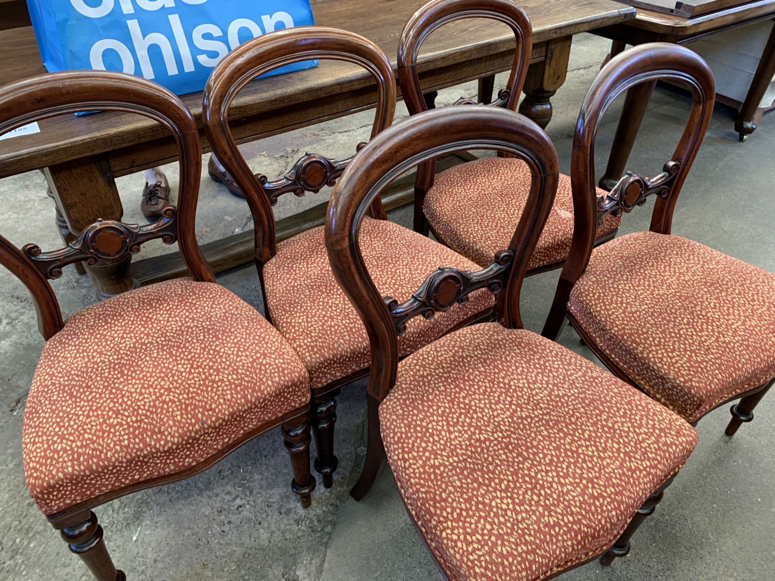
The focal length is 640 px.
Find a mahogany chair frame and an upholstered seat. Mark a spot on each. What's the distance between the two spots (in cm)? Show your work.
Mahogany chair frame: pixel (442, 283), depth ≈ 101.7 cm
Upholstered seat: pixel (152, 390), depth ≈ 108.1 cm
Offset in the image plane ≈ 51.3 cm
Depth offset = 108.1 - 101.7 = 6.4 cm
Straight-line distance = √(offset in the image plane² + depth offset²) = √(51.3² + 6.4²) = 51.7 cm
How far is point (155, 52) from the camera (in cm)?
128.4
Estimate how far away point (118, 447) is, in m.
1.02
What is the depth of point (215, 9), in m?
1.31
